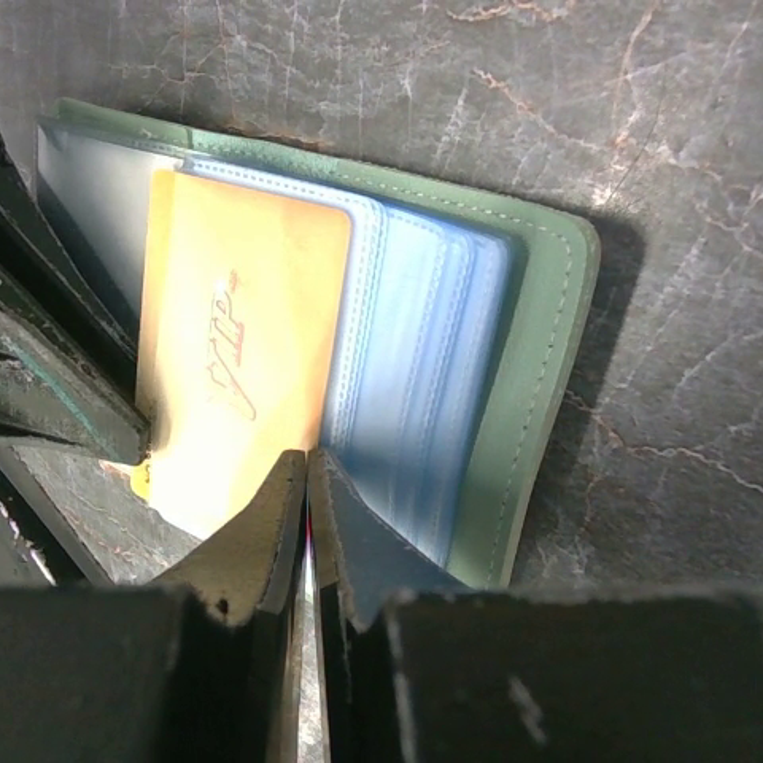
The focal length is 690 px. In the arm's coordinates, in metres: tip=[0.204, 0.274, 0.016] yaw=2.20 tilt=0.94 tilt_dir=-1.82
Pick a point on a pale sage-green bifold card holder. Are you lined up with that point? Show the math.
Pale sage-green bifold card holder: at (542, 414)
Where the gripper would land, going straight down: (340, 451)
Gap right in the image ≈ 0.050 m
Gap up in the image ≈ 0.018 m
Image right, in the arm's axes = (cos(yaw), sin(yaw)) = (cos(2.20), sin(2.20)) = (-0.589, 0.808)
Image up, in the arm's axes = (-sin(yaw), cos(yaw)) = (-0.808, -0.589)
Move = gap right * image right + gap up * image up = 0.050 * (-0.589, 0.808) + 0.018 * (-0.808, -0.589) = (-0.044, 0.030) m
New position = tip + move = (0.204, 0.274) + (-0.044, 0.030) = (0.160, 0.304) m
Distance to move = sqrt((-0.044)^2 + 0.030^2) = 0.053 m
Lined up (within 0.02 m)? 0.053 >= 0.02, so no
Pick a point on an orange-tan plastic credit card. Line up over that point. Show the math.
Orange-tan plastic credit card: at (240, 350)
Where the gripper would land, going straight down: (340, 451)
Gap right in the image ≈ -0.017 m
Gap up in the image ≈ 0.023 m
Image right, in the arm's axes = (cos(yaw), sin(yaw)) = (cos(2.20), sin(2.20)) = (-0.589, 0.808)
Image up, in the arm's axes = (-sin(yaw), cos(yaw)) = (-0.808, -0.589)
Move = gap right * image right + gap up * image up = -0.017 * (-0.589, 0.808) + 0.023 * (-0.808, -0.589) = (-0.009, -0.027) m
New position = tip + move = (0.204, 0.274) + (-0.009, -0.027) = (0.195, 0.247) m
Distance to move = sqrt((-0.009)^2 + (-0.027)^2) = 0.028 m
Lined up before the move (within 0.02 m)? 0.028 >= 0.02, so no
